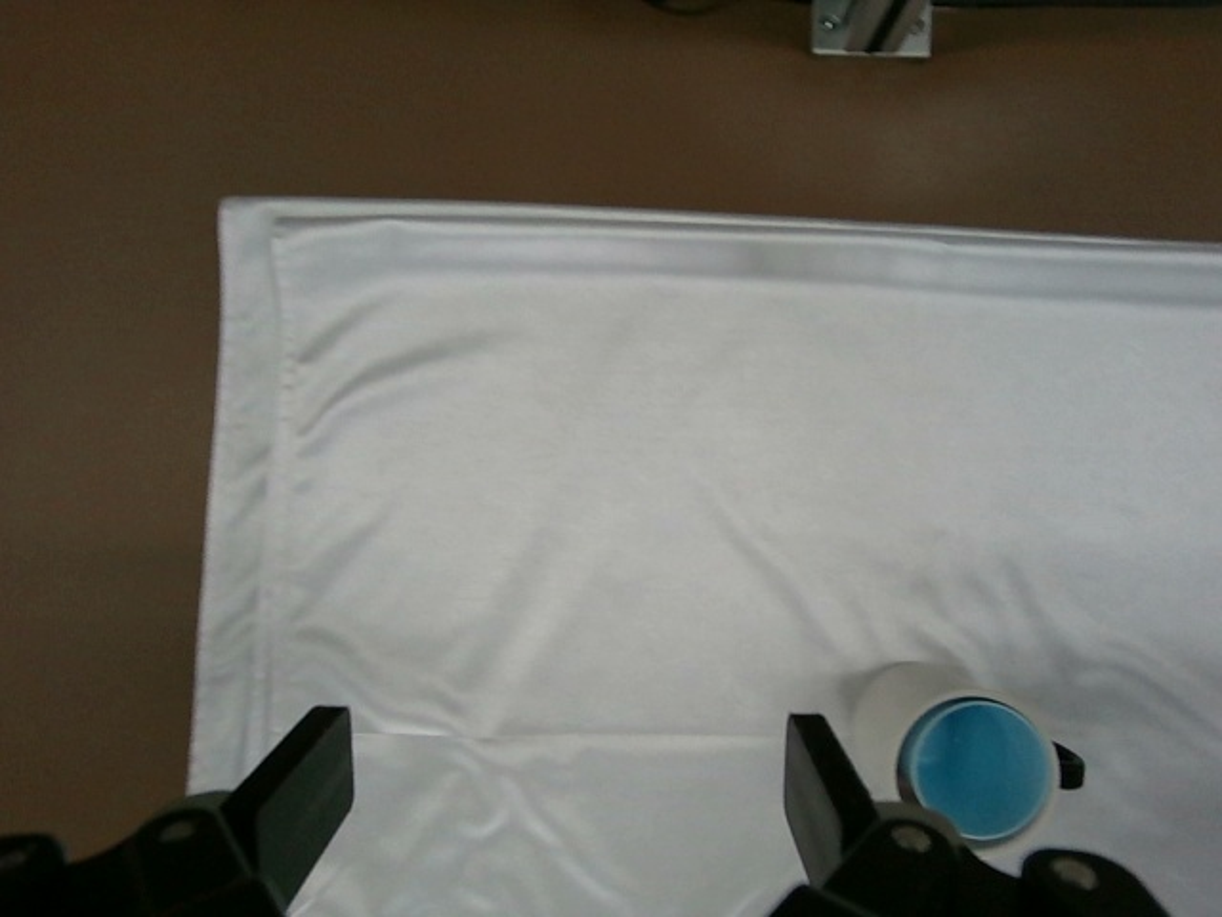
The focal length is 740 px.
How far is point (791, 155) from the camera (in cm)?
50.7
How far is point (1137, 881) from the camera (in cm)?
9.4
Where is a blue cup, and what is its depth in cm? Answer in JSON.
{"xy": [978, 763], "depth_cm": 43.3}
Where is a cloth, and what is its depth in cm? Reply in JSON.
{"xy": [592, 491], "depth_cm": 50.3}
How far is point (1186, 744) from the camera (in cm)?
48.6
